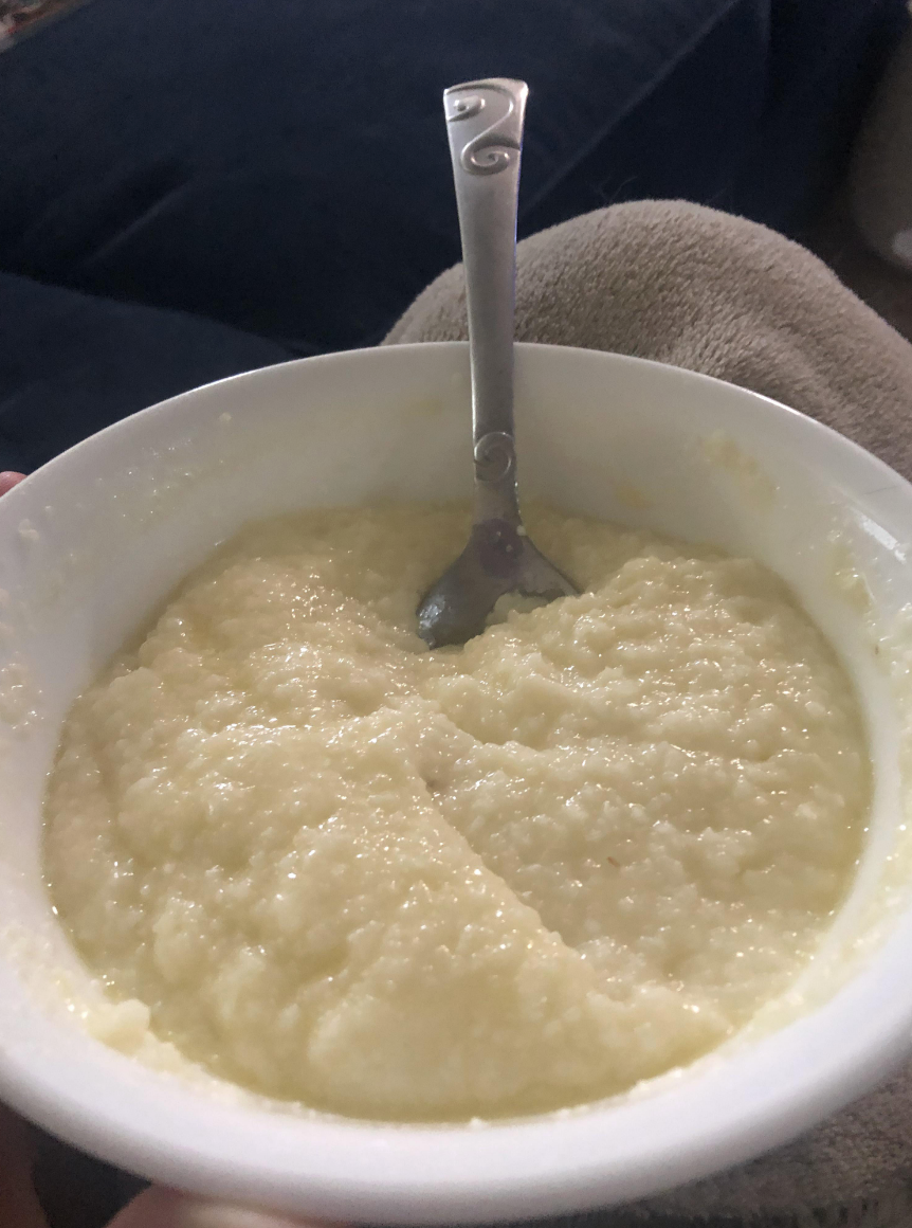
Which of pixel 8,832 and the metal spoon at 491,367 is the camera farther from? the metal spoon at 491,367
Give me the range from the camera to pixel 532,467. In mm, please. 299 millimeters
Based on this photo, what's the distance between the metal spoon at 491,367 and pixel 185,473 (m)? 0.069 meters
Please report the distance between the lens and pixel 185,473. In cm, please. 28.1 centimeters
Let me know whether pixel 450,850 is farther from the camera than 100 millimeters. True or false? true
